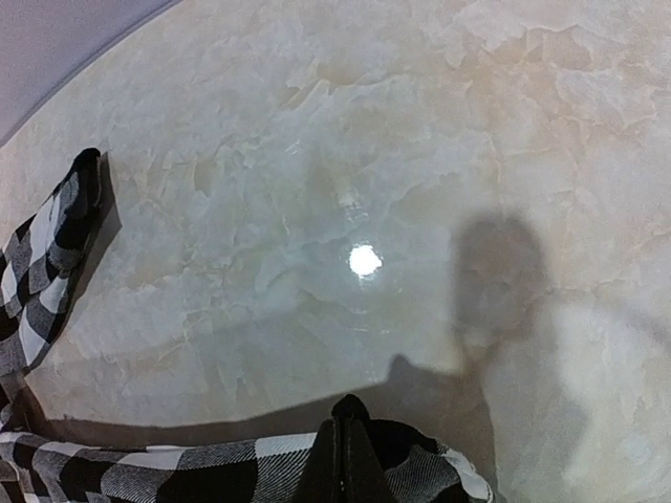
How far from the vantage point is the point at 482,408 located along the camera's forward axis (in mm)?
141

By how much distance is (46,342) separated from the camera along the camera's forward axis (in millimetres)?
203

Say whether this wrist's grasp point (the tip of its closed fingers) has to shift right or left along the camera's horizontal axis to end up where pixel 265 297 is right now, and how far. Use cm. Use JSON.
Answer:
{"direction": "left", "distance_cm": 3.5}

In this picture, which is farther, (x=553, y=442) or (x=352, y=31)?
(x=352, y=31)

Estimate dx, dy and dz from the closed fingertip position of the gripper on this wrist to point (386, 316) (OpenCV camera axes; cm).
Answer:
(2.0, -2.4, 6.0)

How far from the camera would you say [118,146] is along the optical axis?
0.20 metres

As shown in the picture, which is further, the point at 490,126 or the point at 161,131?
the point at 161,131

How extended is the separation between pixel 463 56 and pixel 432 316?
12.5 cm

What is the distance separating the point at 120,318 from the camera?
0.626ft

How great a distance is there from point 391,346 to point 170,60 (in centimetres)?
21.5

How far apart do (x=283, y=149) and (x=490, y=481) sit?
0.629ft

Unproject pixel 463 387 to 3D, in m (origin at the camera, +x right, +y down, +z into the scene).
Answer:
(0.056, 0.061, 0.144)

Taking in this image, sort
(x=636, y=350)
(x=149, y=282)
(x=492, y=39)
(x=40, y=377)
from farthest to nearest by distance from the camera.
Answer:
(x=40, y=377) > (x=149, y=282) > (x=492, y=39) > (x=636, y=350)

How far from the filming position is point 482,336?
0.14 m

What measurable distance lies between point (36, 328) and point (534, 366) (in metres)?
0.32

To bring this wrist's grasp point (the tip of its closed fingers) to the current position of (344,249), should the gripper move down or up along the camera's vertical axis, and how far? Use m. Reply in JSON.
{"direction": "up", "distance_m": 0.053}

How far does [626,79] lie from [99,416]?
385 millimetres

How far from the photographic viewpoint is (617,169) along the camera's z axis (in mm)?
130

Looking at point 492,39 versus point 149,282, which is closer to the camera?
point 492,39

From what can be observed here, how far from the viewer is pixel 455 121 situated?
5.89 inches

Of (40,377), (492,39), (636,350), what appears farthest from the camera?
(40,377)

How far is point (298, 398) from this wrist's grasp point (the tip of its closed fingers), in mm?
74

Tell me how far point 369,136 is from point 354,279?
0.215 ft

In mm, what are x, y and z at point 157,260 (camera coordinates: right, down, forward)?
(-101, 6, 184)

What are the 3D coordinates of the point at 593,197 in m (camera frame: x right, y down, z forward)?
(0.117, -0.024, 0.133)

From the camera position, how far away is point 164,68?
19.2 cm

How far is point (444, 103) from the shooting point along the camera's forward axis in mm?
151
